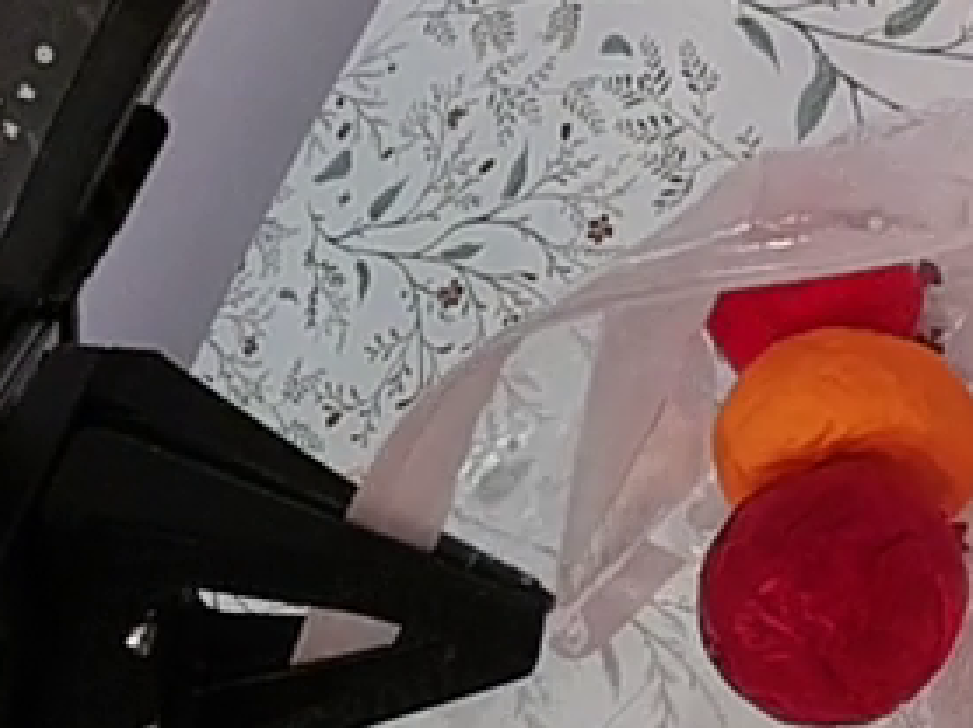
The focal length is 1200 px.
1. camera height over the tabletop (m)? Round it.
Approximately 0.38 m
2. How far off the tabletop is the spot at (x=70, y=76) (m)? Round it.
Approximately 0.33 m
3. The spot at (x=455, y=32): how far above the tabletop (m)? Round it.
Approximately 0.00 m
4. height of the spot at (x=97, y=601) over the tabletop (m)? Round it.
Approximately 0.29 m
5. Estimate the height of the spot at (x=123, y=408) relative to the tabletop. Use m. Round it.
Approximately 0.29 m
